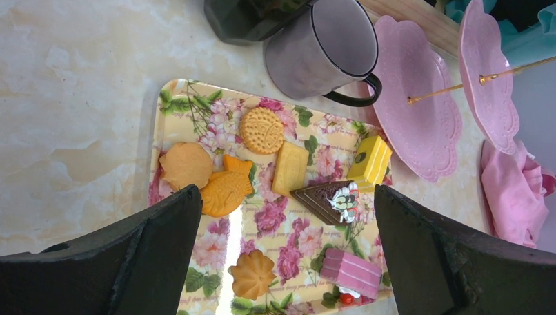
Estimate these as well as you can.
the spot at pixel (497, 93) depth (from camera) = 412 mm
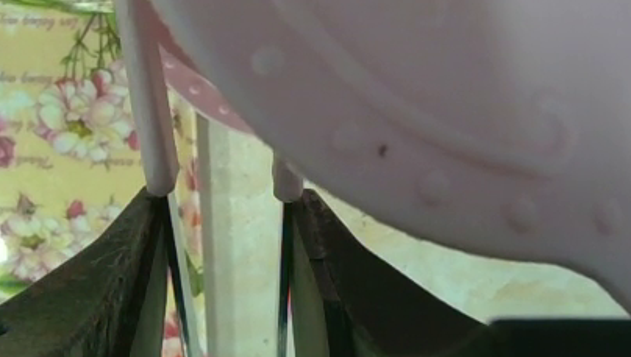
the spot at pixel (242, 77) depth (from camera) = 109 mm
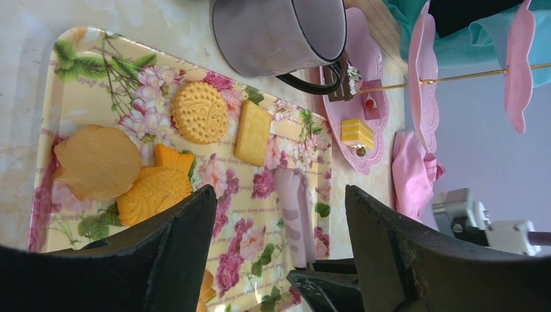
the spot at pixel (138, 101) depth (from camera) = 186 mm
